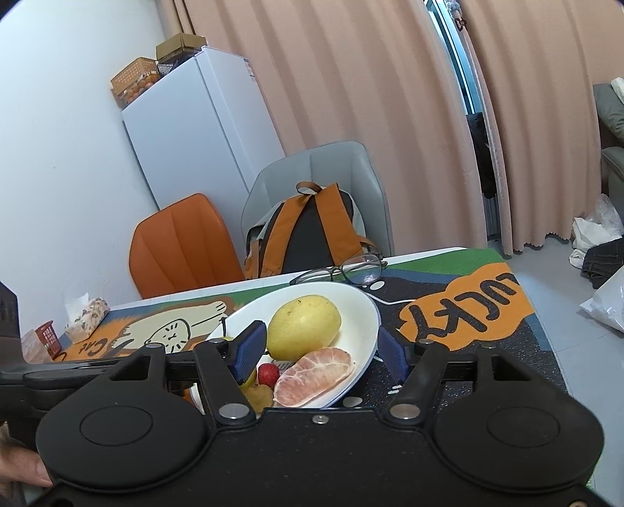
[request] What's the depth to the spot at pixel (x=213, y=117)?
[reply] The depth is 0.975 meters.
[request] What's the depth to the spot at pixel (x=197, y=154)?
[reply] The depth is 1.053 meters.
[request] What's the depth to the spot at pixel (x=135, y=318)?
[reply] The depth is 0.564 meters.
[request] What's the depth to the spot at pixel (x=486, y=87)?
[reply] The depth is 1.030 meters.
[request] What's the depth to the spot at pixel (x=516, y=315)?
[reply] The depth is 0.240 meters.
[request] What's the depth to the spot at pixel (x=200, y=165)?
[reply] The depth is 1.074 meters.
